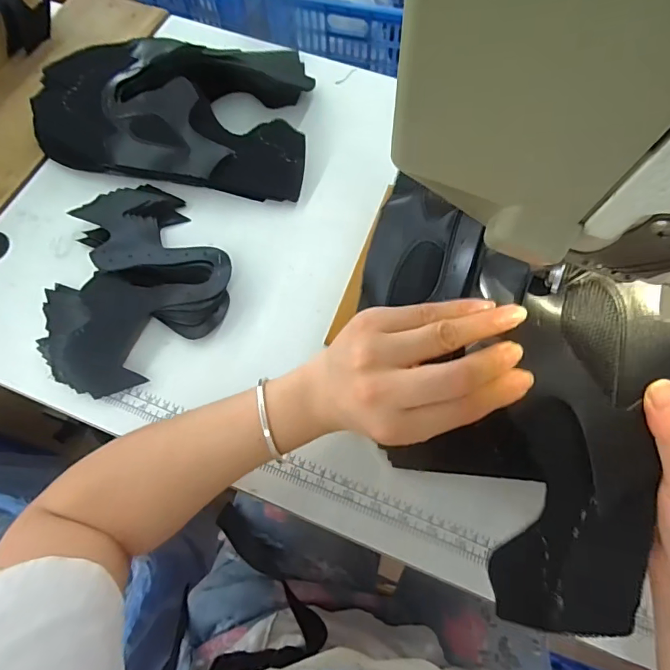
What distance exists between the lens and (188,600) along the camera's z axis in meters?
0.57

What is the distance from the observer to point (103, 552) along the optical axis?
330 millimetres

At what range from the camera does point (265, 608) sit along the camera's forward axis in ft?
1.73

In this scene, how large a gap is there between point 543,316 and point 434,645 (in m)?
0.42

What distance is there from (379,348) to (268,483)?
226mm

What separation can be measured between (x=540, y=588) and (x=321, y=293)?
0.31 m

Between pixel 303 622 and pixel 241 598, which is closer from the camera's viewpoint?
pixel 303 622

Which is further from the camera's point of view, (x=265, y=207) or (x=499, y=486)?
(x=265, y=207)

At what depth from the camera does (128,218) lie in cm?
47.7

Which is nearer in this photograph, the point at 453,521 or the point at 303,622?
the point at 453,521

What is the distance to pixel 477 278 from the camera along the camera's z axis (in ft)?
0.88

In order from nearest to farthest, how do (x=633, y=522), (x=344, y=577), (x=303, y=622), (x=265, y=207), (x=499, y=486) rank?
(x=633, y=522)
(x=499, y=486)
(x=303, y=622)
(x=265, y=207)
(x=344, y=577)

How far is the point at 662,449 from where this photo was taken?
0.801ft

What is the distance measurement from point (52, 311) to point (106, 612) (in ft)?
1.05

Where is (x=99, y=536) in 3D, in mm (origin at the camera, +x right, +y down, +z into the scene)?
(-164, 139, 324)

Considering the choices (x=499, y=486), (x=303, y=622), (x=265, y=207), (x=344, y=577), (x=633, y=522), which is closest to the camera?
(x=633, y=522)

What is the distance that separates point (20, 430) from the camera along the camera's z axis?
4.737ft

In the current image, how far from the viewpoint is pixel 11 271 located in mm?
481

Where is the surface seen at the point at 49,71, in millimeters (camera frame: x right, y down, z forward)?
(-339, -315, 522)

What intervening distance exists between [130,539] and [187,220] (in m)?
0.33

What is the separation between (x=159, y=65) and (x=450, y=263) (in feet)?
1.44

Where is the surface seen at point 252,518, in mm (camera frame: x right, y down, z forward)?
(-111, 245, 620)

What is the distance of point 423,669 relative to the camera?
370 mm
